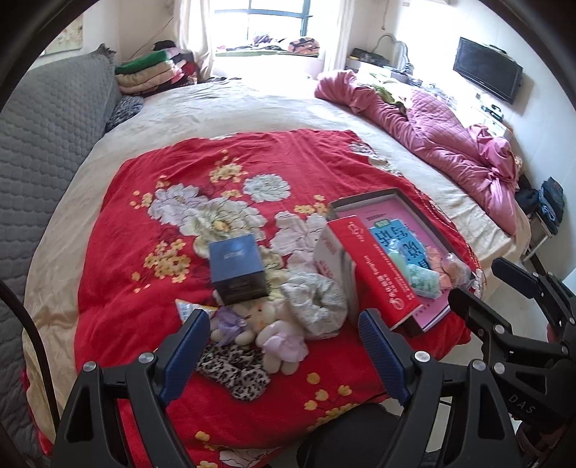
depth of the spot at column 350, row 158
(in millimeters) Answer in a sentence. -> Seen from the camera, the spot at column 350, row 158 lies at a depth of 590 mm.
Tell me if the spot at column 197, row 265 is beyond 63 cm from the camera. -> No
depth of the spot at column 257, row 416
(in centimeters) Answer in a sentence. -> The distance from the camera to the spot at column 257, row 416 is 22.6 cm.
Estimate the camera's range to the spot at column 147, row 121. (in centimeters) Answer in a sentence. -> From the lens, the spot at column 147, row 121 is about 76.8 cm away.
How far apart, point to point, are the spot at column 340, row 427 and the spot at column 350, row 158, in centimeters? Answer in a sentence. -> The real-world distance between the spot at column 340, row 427 and the spot at column 350, row 158 is approximately 64.0 cm.
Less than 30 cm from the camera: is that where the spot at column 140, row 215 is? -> No
